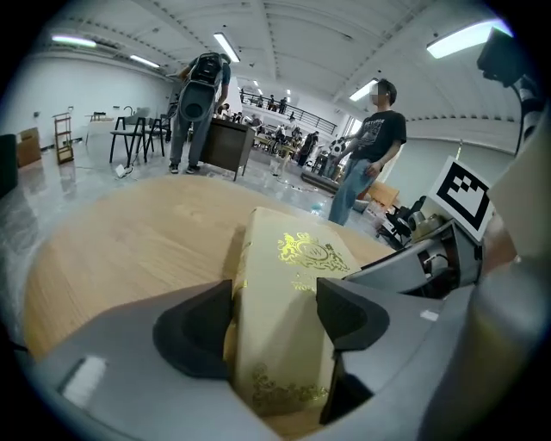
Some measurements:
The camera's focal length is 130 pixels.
Query: Who is nearer to the camera, the spot at (273, 164) or the spot at (220, 208)?
Result: the spot at (220, 208)
Query: Which is further off, the spot at (322, 212) or the spot at (333, 168)?
Result: the spot at (333, 168)
Query: Need to know how much deeper the spot at (158, 203) is than the spot at (254, 235). (in inches)
Result: about 2.3 inches
